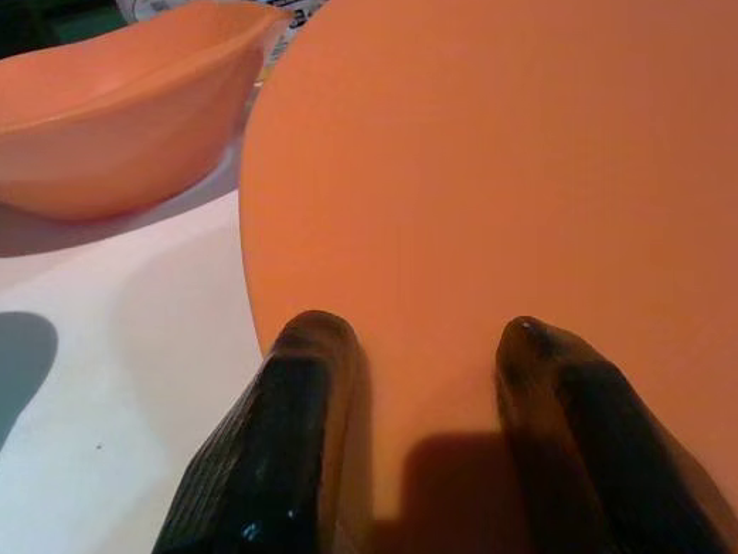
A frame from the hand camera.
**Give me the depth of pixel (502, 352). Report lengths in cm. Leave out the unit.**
9.5

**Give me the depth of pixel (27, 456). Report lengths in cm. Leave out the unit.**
14.3

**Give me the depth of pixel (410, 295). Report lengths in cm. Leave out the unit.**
11.9

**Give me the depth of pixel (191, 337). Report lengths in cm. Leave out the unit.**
16.4

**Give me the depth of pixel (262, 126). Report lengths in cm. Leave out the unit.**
16.0

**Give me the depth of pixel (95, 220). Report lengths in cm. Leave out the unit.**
25.3

